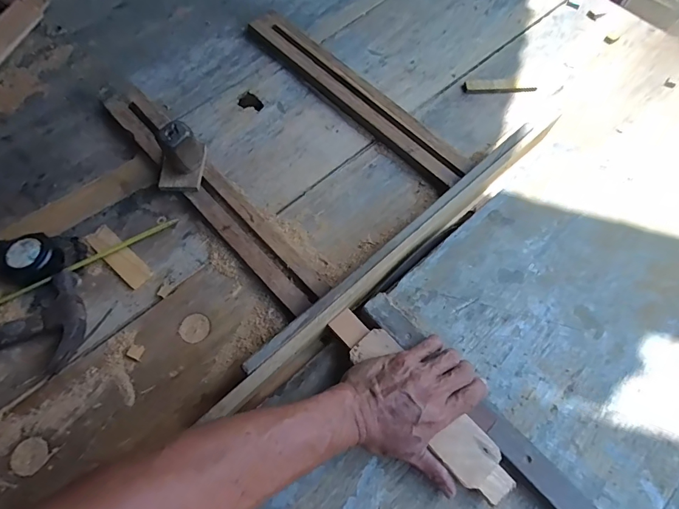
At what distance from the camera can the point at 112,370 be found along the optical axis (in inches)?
17.63

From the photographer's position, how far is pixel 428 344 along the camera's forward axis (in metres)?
0.42

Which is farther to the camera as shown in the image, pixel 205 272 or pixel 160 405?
pixel 205 272

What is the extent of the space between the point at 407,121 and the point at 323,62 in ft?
0.55

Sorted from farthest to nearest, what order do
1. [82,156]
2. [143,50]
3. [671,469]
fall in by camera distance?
[143,50]
[82,156]
[671,469]

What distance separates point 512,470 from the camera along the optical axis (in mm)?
399

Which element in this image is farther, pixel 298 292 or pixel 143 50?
pixel 143 50

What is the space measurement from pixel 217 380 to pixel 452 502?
273 millimetres

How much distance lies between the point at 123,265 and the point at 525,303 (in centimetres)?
49.7

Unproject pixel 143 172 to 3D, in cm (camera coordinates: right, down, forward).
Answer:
(-27.3, -11.4, 56.2)

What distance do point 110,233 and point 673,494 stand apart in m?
0.70

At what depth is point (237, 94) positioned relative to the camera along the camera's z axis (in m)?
0.64

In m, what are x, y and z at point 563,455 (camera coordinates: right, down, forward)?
(0.231, 0.207, 0.416)

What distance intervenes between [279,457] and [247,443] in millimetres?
28

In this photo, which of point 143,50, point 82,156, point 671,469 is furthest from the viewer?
point 143,50

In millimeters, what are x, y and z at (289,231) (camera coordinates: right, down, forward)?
(-65, -30, 528)

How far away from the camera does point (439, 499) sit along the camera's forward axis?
1.292ft

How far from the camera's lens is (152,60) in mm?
662

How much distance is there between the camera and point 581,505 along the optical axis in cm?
37.5

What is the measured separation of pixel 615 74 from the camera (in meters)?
0.69

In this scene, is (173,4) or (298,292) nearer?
(298,292)

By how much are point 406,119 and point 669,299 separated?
1.357ft

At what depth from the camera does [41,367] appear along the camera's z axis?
0.45m
